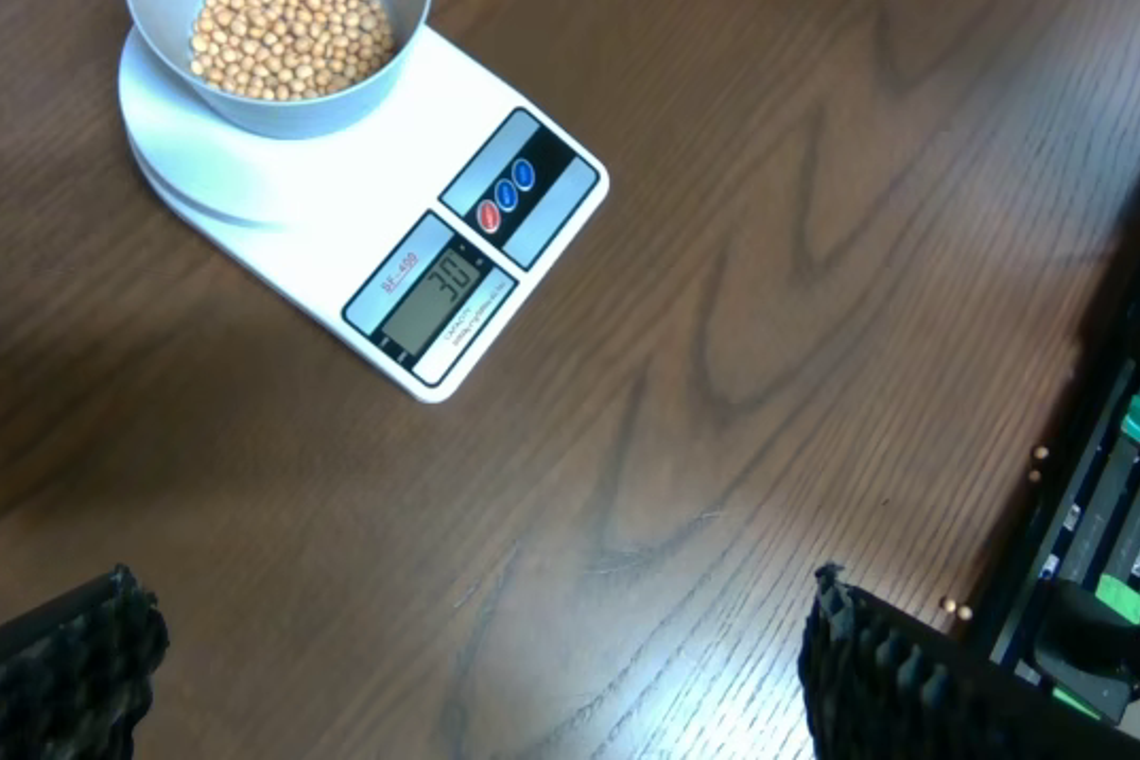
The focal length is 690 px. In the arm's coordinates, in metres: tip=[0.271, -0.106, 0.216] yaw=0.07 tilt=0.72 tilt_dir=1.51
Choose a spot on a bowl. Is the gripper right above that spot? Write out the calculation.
Bowl: pixel (304, 119)
Going straight down, the gripper lands at: (429, 577)
Error right in the picture ≈ -0.058 m
Error up in the picture ≈ 0.179 m
Picture right, in the arm's axes = (cos(yaw), sin(yaw)) = (cos(0.07), sin(0.07)) = (0.998, 0.070)
Picture up, in the arm's axes = (-sin(yaw), cos(yaw)) = (-0.070, 0.998)
Move = error right · picture right + error up · picture up = -0.058 · (0.998, 0.070) + 0.179 · (-0.070, 0.998) = (-0.070, 0.175) m
New position = tip + move = (0.271, -0.106) + (-0.070, 0.175) = (0.201, 0.069) m
Length of the move = √((-0.070)² + 0.175²) = 0.188 m
Lined up (within 0.02 m)? 0.188 ≥ 0.02, so no
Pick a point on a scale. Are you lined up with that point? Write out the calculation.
Scale: pixel (404, 219)
Going straight down, the gripper lands at: (429, 577)
Error right in the picture ≈ -0.017 m
Error up in the picture ≈ 0.162 m
Picture right, in the arm's axes = (cos(yaw), sin(yaw)) = (cos(0.07), sin(0.07)) = (0.998, 0.070)
Picture up, in the arm's axes = (-sin(yaw), cos(yaw)) = (-0.070, 0.998)
Move = error right · picture right + error up · picture up = -0.017 · (0.998, 0.070) + 0.162 · (-0.070, 0.998) = (-0.028, 0.160) m
New position = tip + move = (0.271, -0.106) + (-0.028, 0.160) = (0.243, 0.054) m
Length of the move = √((-0.028)² + 0.160²) = 0.162 m
Lined up (within 0.02 m)? 0.162 ≥ 0.02, so no
